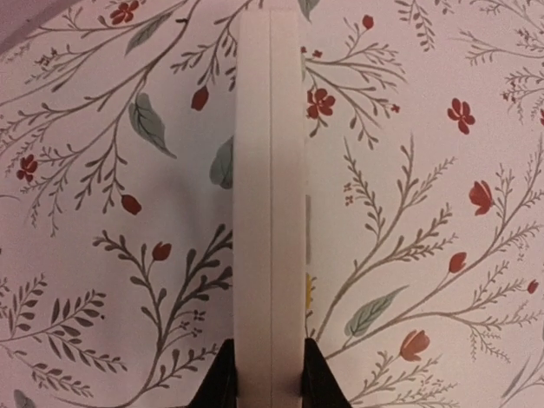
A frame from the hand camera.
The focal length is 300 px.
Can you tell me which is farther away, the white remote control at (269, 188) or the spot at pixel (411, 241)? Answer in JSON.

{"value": "spot at pixel (411, 241)"}

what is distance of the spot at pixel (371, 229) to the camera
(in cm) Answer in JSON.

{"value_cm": 11.4}

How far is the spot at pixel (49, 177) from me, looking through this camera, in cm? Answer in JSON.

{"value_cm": 11.3}

